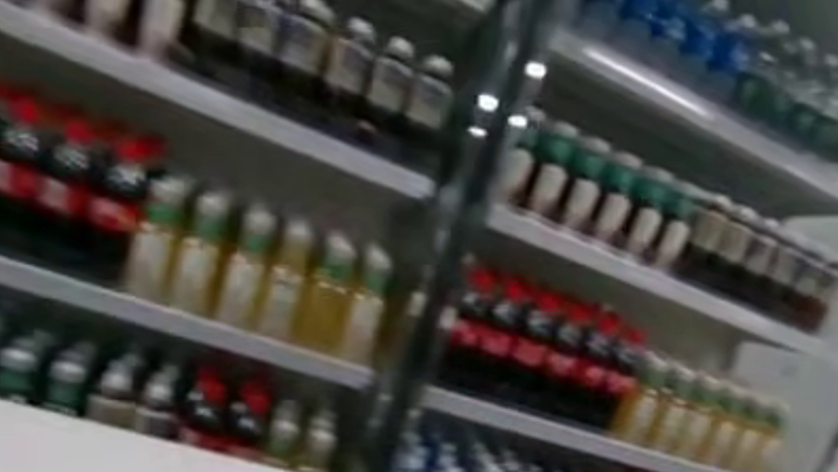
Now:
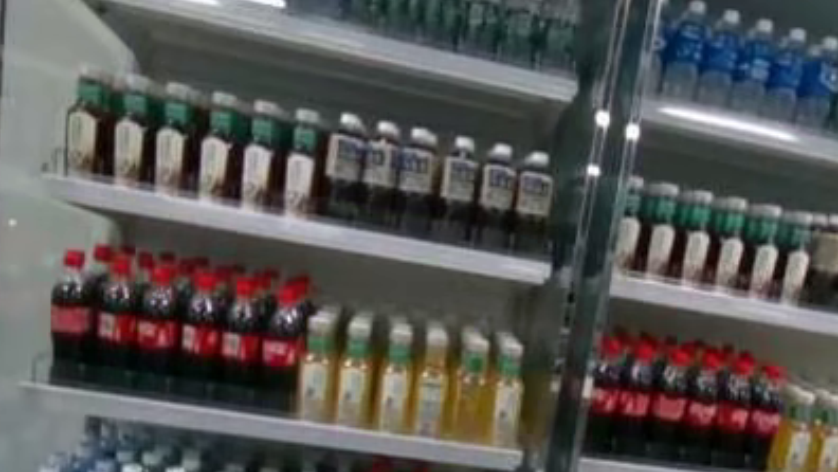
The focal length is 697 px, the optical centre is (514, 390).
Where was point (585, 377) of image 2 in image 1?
[446, 306]
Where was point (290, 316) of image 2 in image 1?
[132, 176]
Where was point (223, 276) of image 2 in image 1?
[54, 112]
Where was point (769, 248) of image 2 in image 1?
[652, 213]
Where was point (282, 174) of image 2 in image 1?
[142, 7]
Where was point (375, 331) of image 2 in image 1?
[231, 213]
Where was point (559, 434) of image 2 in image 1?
[413, 360]
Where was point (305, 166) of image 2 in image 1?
[173, 5]
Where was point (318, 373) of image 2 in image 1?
[156, 246]
